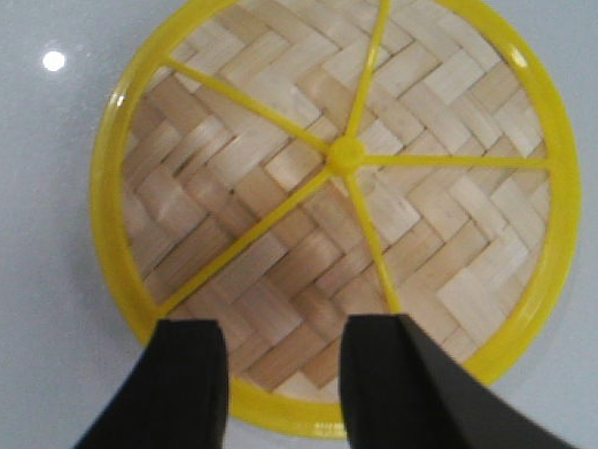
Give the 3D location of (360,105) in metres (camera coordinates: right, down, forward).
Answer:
(0.027, -0.051, 0.242)

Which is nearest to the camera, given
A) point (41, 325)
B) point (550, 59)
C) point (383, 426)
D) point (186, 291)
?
point (383, 426)

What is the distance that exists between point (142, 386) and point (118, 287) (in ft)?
0.53

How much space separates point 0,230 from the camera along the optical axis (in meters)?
0.26

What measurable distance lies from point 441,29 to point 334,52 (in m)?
0.05

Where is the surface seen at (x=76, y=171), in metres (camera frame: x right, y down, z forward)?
(-0.107, -0.025, 0.269)

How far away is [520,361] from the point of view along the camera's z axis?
0.27 metres

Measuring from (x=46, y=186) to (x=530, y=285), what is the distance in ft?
0.74

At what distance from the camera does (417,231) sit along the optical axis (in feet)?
0.78

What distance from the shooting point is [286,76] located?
24.7cm

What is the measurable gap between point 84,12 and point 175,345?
0.787 ft

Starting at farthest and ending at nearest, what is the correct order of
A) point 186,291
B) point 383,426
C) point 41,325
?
point 41,325 > point 186,291 > point 383,426

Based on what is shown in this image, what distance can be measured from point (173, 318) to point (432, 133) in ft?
0.44

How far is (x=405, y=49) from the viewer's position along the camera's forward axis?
10.07 inches

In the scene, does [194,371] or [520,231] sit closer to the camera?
[194,371]

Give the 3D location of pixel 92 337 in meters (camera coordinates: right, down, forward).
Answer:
(-0.094, 0.051, 0.257)

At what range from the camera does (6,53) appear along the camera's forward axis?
0.28 m

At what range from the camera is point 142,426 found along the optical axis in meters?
0.08

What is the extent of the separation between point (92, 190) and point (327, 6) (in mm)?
137

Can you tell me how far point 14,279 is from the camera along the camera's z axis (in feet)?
0.85

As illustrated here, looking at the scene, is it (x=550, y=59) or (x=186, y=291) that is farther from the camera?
(x=550, y=59)

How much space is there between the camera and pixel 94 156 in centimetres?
25.1

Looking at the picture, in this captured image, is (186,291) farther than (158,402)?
Yes
